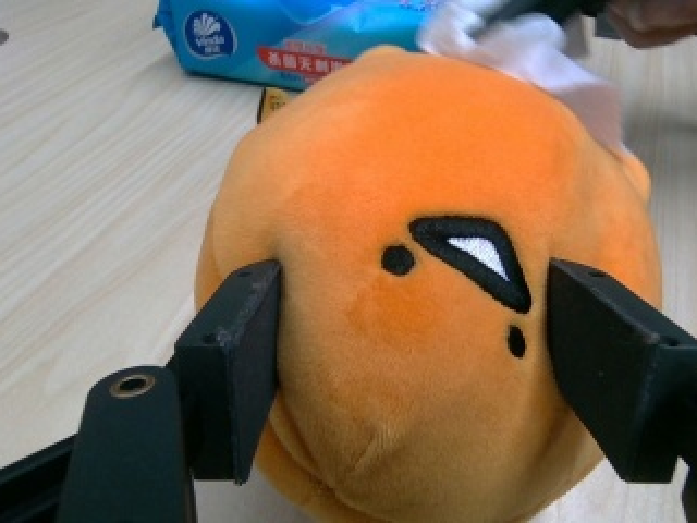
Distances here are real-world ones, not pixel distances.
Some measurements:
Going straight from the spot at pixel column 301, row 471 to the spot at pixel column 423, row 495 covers two centimetres.
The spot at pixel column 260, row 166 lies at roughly nine centimetres from the camera.
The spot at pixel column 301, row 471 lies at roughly nine centimetres from the camera.
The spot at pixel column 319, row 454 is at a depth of eight centimetres.
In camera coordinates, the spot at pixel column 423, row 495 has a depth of eight centimetres.
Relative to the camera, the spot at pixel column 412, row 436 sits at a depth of eight centimetres.
